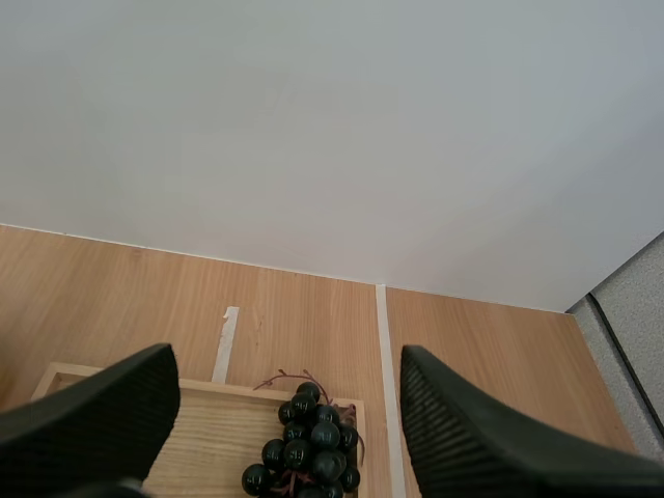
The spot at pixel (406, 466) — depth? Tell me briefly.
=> The camera sees the spot at pixel (406, 466) at a depth of 0.354 metres.
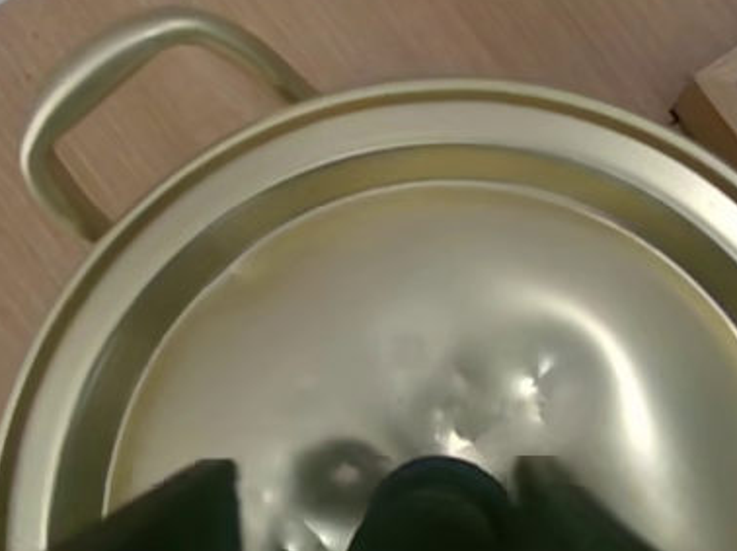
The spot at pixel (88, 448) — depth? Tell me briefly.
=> The camera sees the spot at pixel (88, 448) at a depth of 0.152 metres.
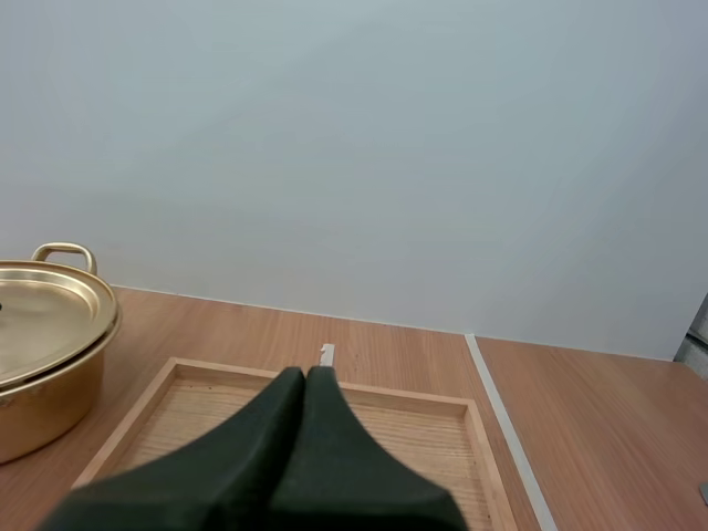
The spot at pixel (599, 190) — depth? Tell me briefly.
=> The camera sees the spot at pixel (599, 190) at a depth of 0.445 metres.
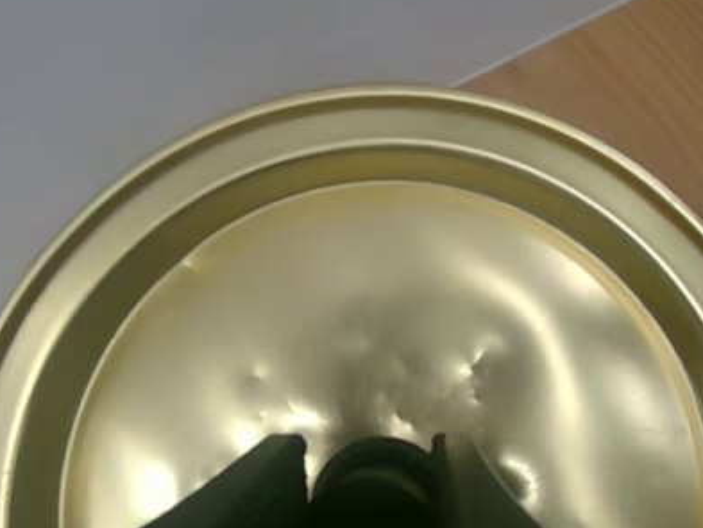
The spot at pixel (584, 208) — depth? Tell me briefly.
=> The camera sees the spot at pixel (584, 208) at a depth of 0.145 metres.
